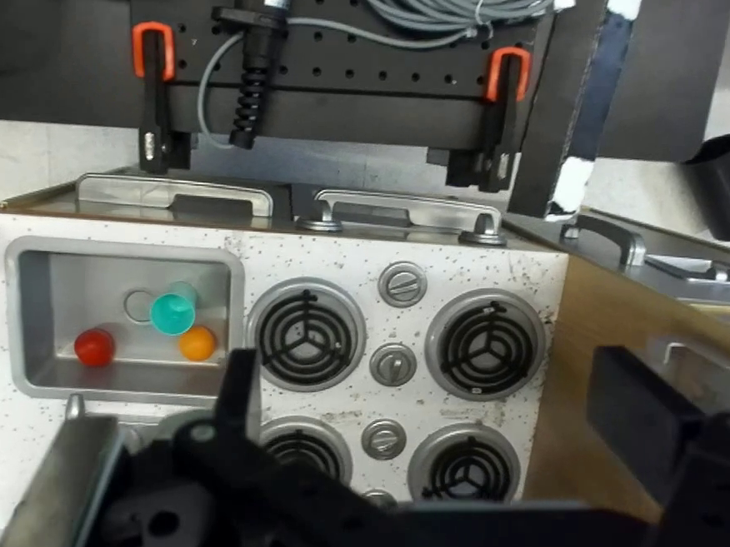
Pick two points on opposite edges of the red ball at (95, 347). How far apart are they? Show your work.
True size ≈ 4.5 cm
Endpoints: (73, 347), (114, 347)
Size in pixels = 114 - 73 = 41 px
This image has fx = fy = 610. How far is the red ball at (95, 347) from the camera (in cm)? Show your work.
Depth = focal length × true size / size in pixels = 610 × 4.5 / 41 = 67.0 cm
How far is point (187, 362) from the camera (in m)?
0.743
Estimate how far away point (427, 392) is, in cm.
69.3
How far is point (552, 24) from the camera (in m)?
0.459
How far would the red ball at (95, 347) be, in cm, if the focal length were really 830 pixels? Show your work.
Depth = focal length × true size / size in pixels = 830 × 4.5 / 41 = 91.1 cm
